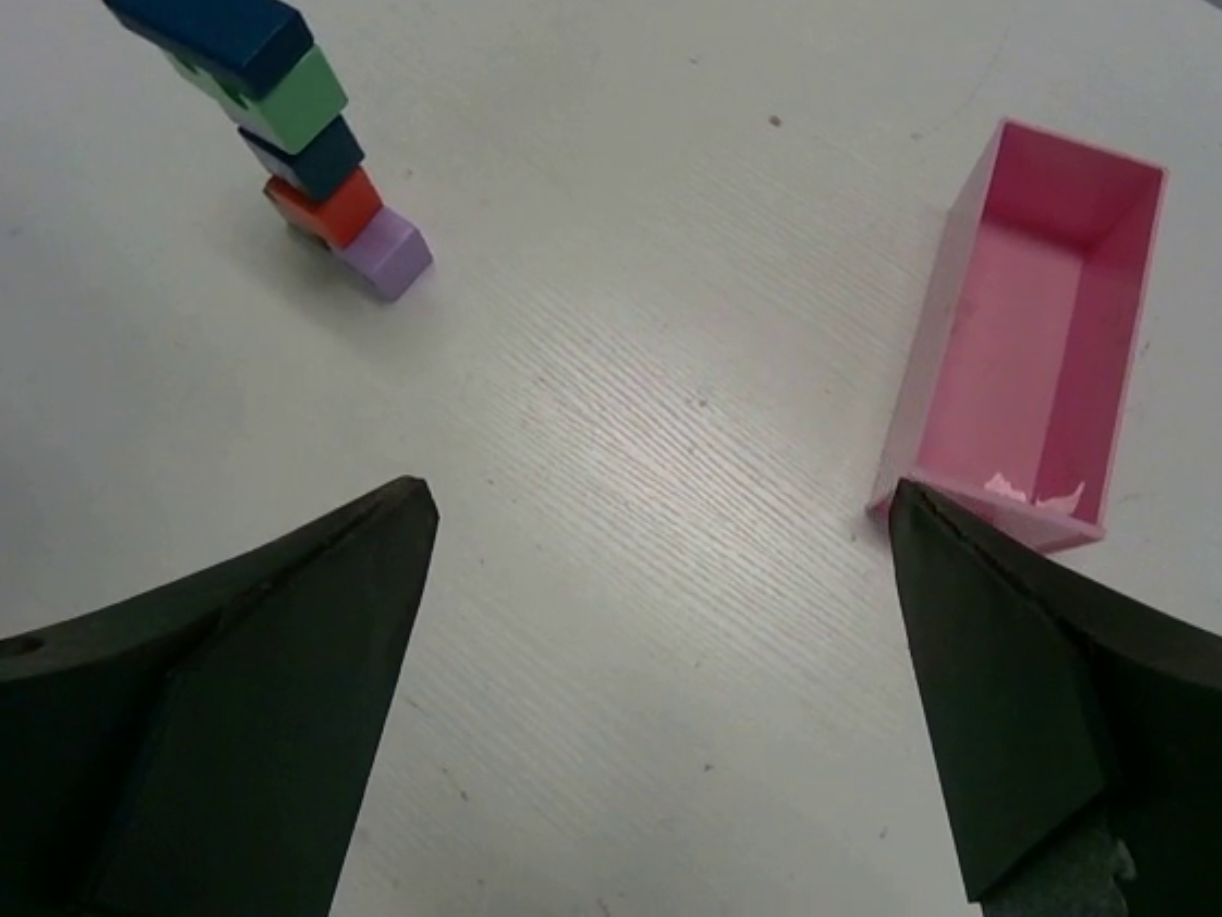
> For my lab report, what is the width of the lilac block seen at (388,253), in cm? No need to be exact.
Somewhere near 3 cm.
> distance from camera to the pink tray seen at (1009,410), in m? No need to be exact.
Depth: 0.40 m.
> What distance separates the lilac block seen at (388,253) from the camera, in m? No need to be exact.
Its depth is about 0.38 m.
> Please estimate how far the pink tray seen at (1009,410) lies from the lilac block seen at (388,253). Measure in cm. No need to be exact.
They're about 29 cm apart.
